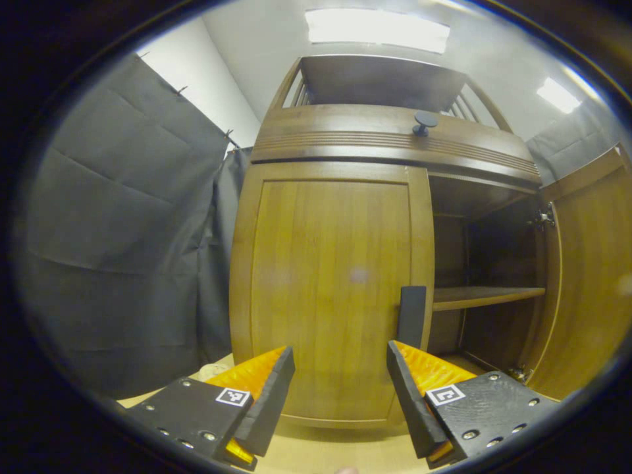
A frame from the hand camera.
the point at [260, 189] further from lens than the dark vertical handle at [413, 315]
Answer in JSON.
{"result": true}

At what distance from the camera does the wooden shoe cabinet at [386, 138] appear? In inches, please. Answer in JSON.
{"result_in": 9.5}

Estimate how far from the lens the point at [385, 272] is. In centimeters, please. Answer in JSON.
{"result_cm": 21.5}

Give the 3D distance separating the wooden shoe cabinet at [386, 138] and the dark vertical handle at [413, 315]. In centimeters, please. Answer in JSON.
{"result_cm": 24.7}

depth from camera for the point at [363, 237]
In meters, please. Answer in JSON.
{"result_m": 0.223}

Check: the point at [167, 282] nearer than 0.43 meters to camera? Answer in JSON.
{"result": false}

